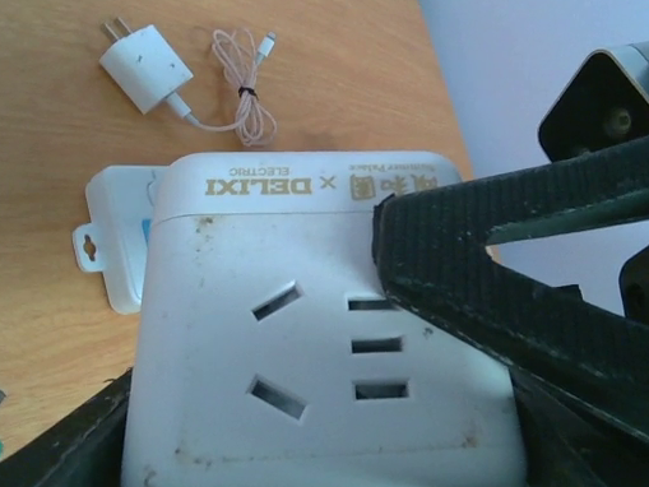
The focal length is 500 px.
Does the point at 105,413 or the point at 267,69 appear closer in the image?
the point at 105,413

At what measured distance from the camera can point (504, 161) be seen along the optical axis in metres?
0.73

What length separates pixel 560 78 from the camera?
67.4cm

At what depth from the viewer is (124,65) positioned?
30.0cm

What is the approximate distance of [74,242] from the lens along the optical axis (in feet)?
0.88

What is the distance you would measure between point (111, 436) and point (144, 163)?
0.26 m

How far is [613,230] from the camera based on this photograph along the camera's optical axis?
0.64 metres

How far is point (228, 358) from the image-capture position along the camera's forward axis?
0.07 metres

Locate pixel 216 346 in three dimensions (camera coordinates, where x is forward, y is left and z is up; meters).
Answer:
(0.072, 0.016, -0.015)

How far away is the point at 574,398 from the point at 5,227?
265 millimetres

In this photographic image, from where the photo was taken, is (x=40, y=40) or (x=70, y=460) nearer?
(x=70, y=460)

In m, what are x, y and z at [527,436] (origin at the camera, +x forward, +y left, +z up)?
(0.074, -0.030, -0.028)

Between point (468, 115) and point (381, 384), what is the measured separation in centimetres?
75.3

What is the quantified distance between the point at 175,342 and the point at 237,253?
1.6 centimetres

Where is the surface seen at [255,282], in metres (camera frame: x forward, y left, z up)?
(0.076, 0.010, -0.006)

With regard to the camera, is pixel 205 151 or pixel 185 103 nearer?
pixel 185 103

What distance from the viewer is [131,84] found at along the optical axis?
1.007 ft

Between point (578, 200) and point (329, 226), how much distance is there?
0.125 ft

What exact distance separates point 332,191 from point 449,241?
2.1 centimetres

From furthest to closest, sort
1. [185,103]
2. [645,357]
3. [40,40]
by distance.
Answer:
[185,103] → [40,40] → [645,357]

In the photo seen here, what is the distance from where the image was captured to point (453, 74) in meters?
0.77

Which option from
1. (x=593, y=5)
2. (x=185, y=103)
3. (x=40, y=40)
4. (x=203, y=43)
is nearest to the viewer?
(x=40, y=40)

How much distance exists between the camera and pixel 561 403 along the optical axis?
7.7 cm
